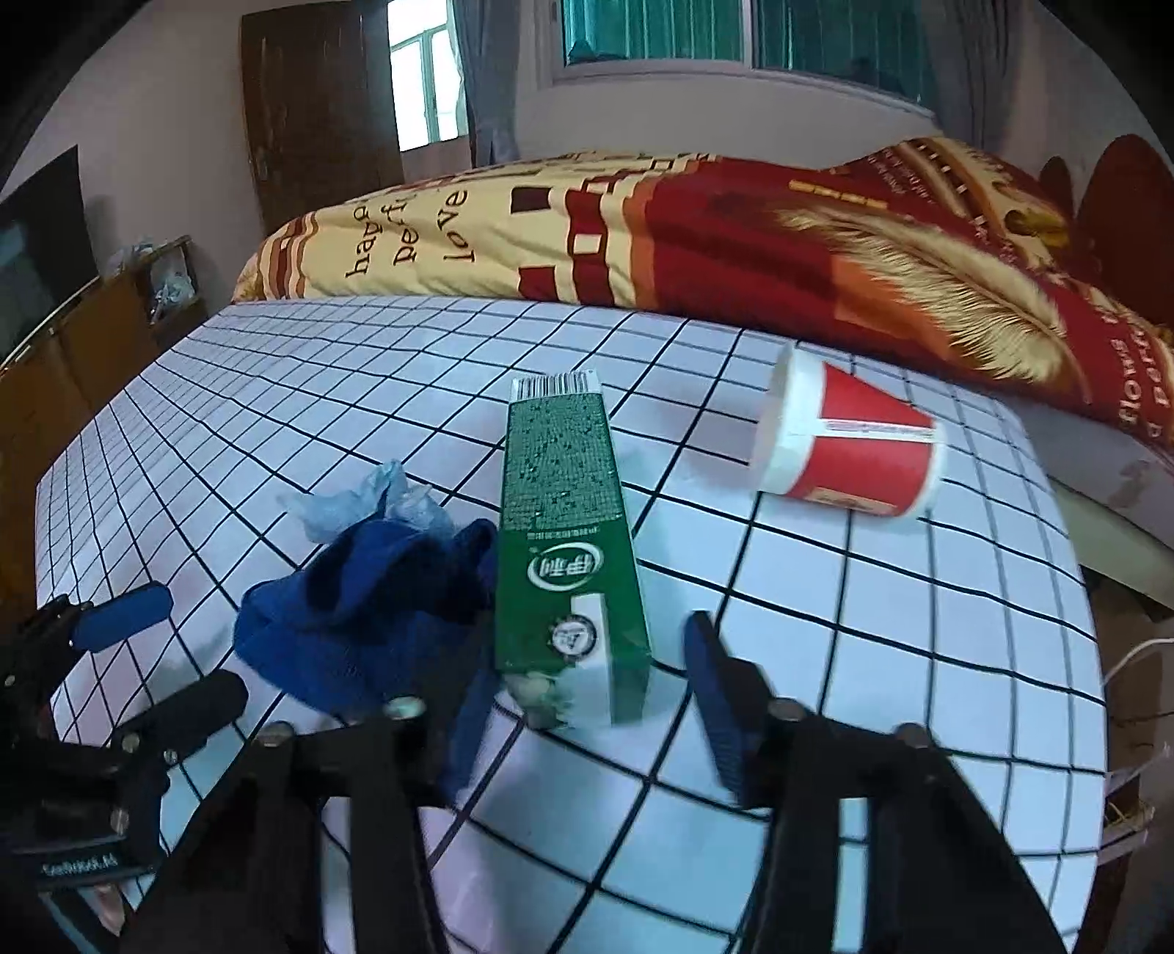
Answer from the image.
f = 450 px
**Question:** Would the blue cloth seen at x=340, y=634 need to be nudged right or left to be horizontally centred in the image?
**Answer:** right

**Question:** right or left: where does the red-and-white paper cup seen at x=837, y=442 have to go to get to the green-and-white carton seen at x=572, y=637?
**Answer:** left

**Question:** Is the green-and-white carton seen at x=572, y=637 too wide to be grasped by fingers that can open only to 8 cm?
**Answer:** no

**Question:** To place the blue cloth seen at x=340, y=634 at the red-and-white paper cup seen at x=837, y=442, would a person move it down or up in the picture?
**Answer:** up

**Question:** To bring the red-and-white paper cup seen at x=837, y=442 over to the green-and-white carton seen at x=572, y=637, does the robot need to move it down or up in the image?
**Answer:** down

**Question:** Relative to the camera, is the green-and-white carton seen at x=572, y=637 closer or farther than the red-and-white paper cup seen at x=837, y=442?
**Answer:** closer

